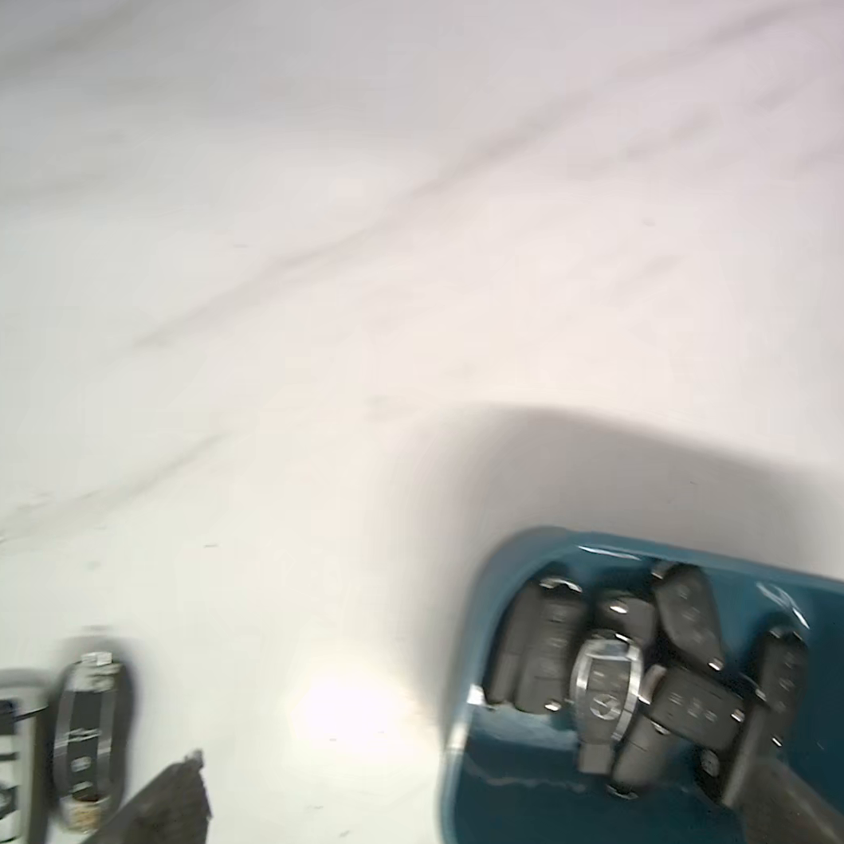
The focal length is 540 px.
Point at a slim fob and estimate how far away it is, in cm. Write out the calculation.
Location: (606, 675)
Edges: (588, 772), (614, 632)
Span in pixels = √((614 - 588)² + (772 - 632)²) = 142 px
Real span ≈ 7.5 cm
Distance = focal length · real span / span in pixels = 540 · 7.5 / 142 = 28.5 cm
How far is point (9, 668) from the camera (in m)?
0.243
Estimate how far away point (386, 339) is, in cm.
25.6
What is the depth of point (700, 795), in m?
0.317
